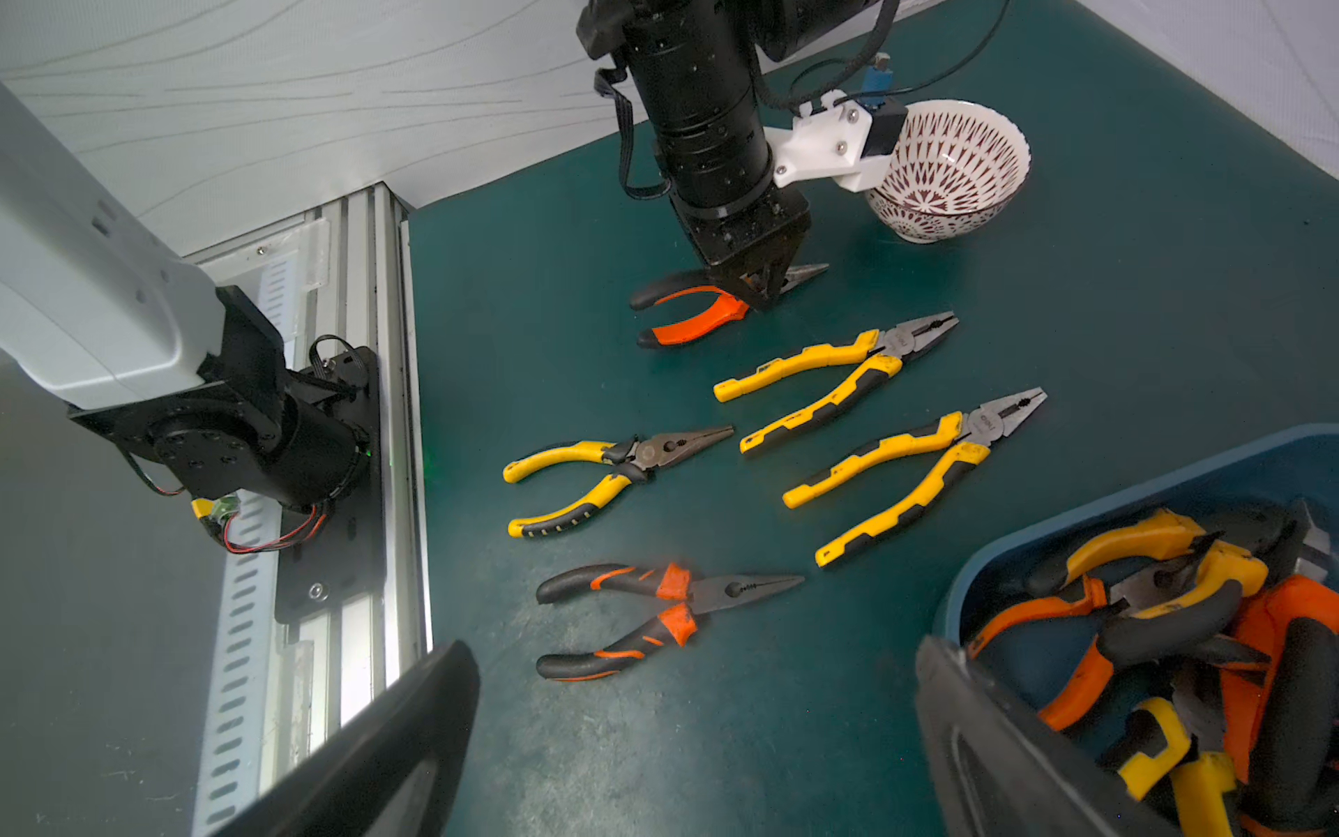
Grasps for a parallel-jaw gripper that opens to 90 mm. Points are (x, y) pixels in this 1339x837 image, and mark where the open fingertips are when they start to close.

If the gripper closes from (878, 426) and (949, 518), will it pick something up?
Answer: Yes

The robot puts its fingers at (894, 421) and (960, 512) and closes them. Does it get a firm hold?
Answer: Yes

